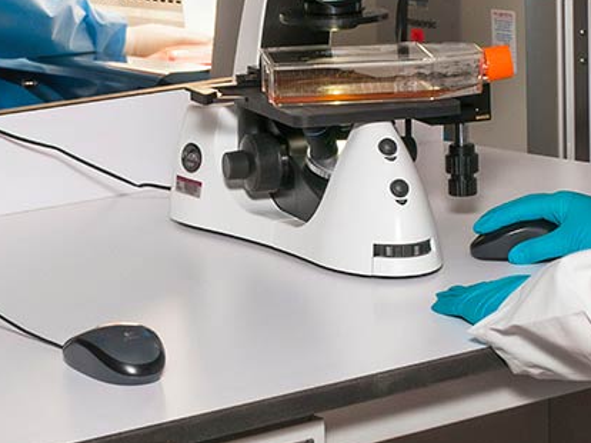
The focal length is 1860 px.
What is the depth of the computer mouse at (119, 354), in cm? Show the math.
Opposite edges: (62, 355), (166, 355)
Actual size ~ 8.7 cm
Size in the image = 166 - 62 = 104 px
Depth = focal length * actual size / size in the image = 1860 * 8.7 / 104 = 155.6 cm
